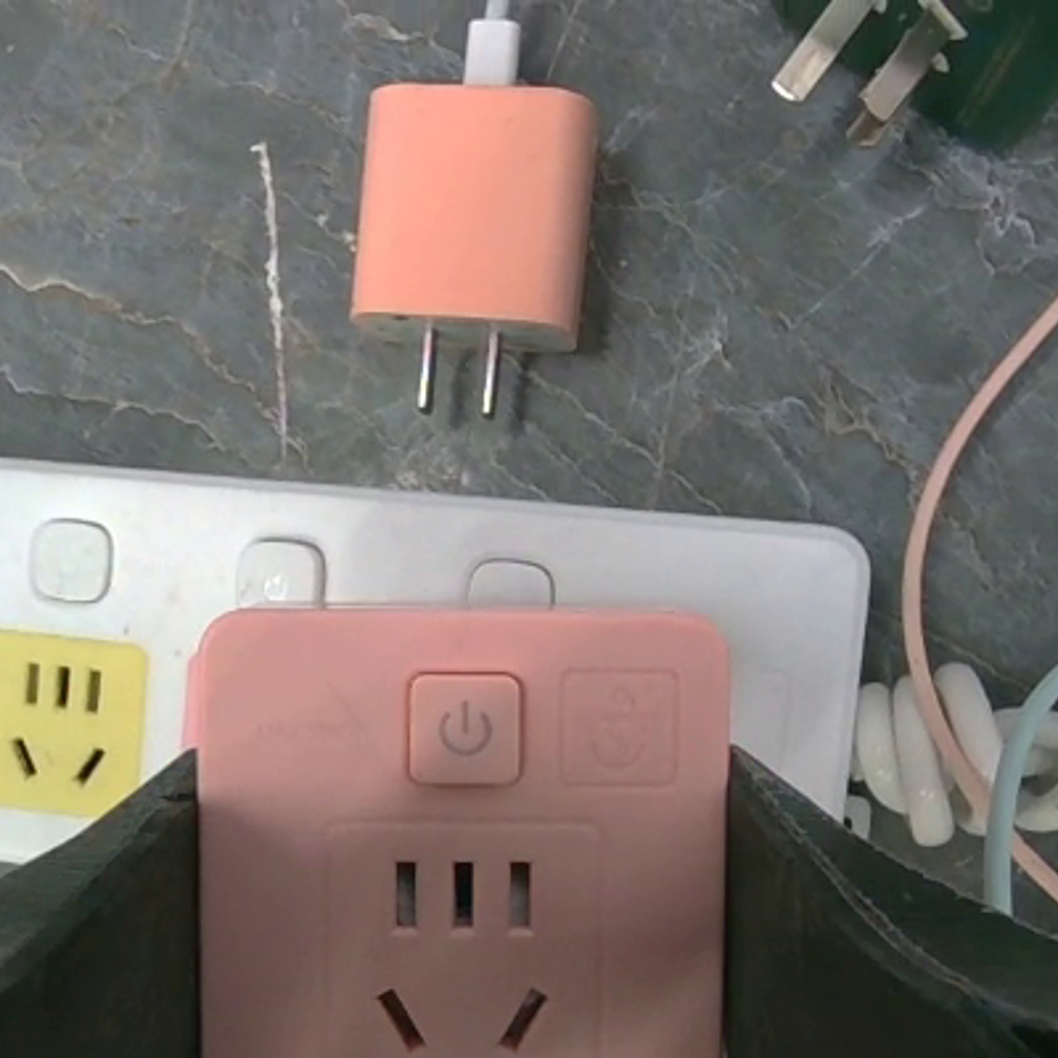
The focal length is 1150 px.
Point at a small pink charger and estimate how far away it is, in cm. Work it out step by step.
Position in the image: (477, 212)
Edges: (362, 196), (591, 217)
Apparent size = √((591 − 362)² + (217 − 196)²) = 230 px
Actual size ≈ 4.2 cm
Distance from the camera = focal length × actual size ÷ apparent size = 1150 × 4.2 ÷ 230 = 21.0 cm
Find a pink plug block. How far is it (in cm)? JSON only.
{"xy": [461, 794], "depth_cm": 12.5}
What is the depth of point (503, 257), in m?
0.204
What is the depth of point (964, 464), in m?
0.217
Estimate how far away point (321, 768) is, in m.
0.125
